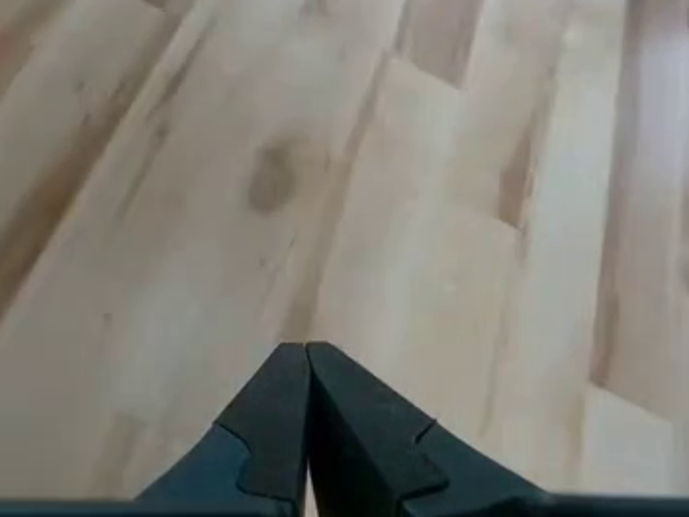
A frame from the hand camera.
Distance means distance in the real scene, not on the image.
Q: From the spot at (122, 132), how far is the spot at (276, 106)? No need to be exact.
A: Approximately 69 mm
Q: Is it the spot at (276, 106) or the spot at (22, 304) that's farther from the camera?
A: The spot at (276, 106)
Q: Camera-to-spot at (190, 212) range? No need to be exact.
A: Approximately 238 mm
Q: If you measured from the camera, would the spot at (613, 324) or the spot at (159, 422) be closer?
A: The spot at (159, 422)
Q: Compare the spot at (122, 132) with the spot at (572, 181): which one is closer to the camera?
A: The spot at (122, 132)
